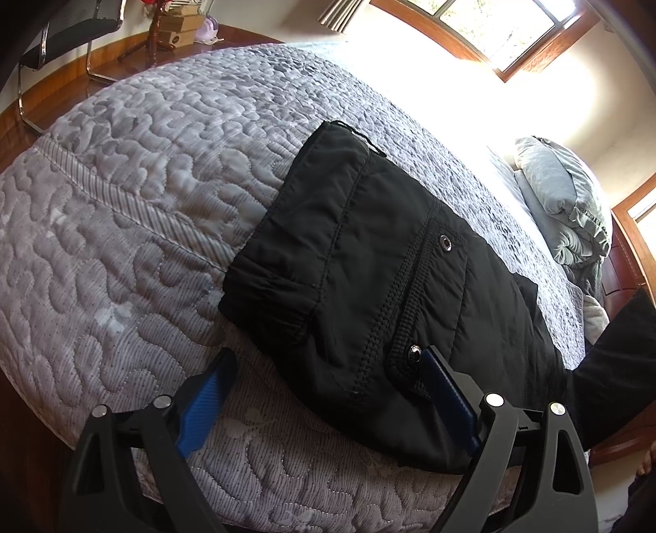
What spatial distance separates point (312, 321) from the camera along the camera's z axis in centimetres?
9.4

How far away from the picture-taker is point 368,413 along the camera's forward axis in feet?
0.324

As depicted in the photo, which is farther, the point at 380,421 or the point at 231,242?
the point at 231,242

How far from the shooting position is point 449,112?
97.6cm

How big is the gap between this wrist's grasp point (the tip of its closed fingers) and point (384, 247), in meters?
0.061

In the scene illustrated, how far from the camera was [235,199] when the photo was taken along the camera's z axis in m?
0.150

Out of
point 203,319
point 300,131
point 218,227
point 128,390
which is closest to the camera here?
point 128,390

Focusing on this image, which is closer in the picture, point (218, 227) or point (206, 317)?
point (206, 317)

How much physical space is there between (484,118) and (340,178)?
2171 mm

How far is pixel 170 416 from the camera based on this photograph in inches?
2.37

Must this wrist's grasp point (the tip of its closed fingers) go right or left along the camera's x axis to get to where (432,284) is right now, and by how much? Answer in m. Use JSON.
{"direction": "right", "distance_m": 0.062}

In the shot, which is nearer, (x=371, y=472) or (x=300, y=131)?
(x=371, y=472)

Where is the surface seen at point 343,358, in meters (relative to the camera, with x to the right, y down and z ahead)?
(0.007, 0.033, 0.102)

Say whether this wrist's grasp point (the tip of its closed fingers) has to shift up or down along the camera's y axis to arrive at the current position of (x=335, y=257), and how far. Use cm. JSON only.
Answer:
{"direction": "up", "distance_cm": 4.5}

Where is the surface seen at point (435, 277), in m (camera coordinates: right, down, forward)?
(0.065, 0.000, 0.143)

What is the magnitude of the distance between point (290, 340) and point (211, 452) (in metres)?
0.072

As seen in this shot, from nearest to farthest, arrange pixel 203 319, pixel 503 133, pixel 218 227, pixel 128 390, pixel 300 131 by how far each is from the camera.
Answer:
1. pixel 128 390
2. pixel 203 319
3. pixel 218 227
4. pixel 300 131
5. pixel 503 133

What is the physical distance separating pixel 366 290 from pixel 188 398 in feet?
0.303

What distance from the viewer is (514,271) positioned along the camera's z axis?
397 mm

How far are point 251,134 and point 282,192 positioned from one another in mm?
106

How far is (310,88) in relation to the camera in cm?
30.5

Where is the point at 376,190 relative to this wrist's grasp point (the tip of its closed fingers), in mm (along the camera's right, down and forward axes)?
(30, -88, 14)

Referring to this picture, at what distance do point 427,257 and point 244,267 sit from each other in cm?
10.7

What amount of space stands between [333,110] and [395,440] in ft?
1.216

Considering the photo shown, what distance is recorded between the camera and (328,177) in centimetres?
13.1

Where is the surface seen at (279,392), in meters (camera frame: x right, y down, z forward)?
(-0.025, 0.059, 0.120)

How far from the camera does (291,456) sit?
0.106 meters
